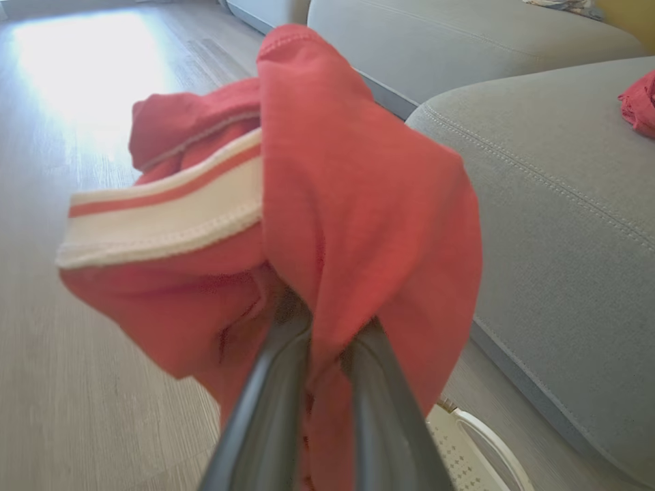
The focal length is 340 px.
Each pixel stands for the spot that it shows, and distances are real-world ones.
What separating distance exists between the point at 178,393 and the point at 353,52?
1219 millimetres

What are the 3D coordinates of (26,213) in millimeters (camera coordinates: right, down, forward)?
(-743, -80, 820)

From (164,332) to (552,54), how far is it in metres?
0.955

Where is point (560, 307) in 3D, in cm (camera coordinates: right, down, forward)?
(25.4, 6.8, 35.8)

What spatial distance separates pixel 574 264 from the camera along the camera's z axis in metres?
0.334

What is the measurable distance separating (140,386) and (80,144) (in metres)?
0.899

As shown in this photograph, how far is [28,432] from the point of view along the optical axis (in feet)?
1.579

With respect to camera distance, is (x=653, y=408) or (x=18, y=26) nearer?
(x=653, y=408)

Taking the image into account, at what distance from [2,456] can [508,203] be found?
0.755 m

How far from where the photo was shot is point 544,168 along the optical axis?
35.9cm

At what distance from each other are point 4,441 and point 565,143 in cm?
84.3

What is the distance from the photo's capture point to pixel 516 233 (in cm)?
38.3

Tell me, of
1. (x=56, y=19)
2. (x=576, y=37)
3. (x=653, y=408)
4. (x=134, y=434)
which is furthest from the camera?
(x=56, y=19)

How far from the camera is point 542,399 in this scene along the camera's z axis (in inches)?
17.19

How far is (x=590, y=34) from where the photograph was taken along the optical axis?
78.6 centimetres

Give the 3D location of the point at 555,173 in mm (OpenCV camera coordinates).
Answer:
(246, -78, 352)

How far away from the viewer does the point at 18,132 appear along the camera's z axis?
1.111 metres

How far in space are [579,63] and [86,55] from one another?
2.145m

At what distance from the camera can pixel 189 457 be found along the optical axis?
1.516 ft

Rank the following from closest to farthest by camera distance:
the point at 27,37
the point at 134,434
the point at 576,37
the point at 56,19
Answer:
the point at 134,434
the point at 576,37
the point at 27,37
the point at 56,19

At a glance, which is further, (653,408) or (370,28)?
(370,28)

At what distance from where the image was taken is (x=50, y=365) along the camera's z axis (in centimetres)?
55.4

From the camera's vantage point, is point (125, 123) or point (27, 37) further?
point (27, 37)
